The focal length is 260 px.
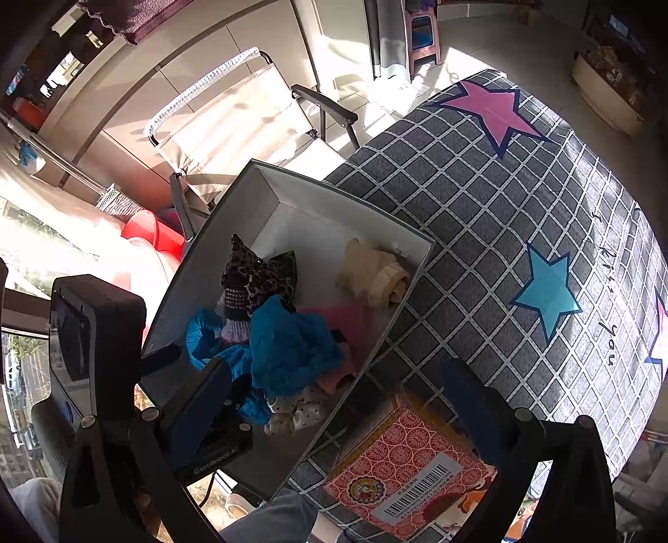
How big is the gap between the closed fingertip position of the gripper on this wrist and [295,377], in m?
0.078

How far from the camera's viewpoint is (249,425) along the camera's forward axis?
0.138 metres

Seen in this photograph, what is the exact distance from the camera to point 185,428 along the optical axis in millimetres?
65

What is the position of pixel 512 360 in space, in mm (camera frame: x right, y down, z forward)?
(213, 91, 250)

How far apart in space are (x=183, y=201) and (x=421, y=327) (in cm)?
60.9

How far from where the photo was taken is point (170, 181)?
0.573 meters

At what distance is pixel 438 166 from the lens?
1.020ft

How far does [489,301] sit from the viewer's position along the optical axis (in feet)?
0.881

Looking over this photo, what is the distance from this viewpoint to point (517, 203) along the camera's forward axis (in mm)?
283

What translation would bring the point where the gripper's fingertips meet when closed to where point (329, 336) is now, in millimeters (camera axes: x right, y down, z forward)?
(-7, 5, 76)

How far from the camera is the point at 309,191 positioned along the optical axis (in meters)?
0.252

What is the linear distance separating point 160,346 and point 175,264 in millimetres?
443

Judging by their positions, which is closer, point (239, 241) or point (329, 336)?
point (329, 336)

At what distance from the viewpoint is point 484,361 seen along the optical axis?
10.12 inches

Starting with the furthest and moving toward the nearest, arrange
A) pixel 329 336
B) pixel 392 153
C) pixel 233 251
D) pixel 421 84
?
pixel 421 84
pixel 392 153
pixel 233 251
pixel 329 336

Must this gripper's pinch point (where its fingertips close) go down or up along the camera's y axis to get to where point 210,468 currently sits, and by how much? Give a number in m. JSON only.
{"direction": "down", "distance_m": 0.070}

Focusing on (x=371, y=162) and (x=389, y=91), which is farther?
(x=389, y=91)

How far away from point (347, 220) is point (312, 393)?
0.611ft

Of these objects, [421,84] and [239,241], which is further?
[421,84]

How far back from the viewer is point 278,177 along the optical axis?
9.93 inches

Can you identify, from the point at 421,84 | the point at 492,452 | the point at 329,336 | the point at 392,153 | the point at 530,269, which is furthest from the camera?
the point at 421,84

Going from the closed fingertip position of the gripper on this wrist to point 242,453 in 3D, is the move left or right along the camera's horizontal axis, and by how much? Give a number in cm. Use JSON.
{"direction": "left", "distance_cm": 6.0}

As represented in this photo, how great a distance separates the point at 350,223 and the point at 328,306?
0.097 meters

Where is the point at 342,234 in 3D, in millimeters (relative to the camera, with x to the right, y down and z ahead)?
(8, -61, 304)

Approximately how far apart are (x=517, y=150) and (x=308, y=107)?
0.957m

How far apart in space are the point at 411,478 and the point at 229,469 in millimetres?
175

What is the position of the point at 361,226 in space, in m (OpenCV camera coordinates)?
(0.027, -0.062, 0.266)
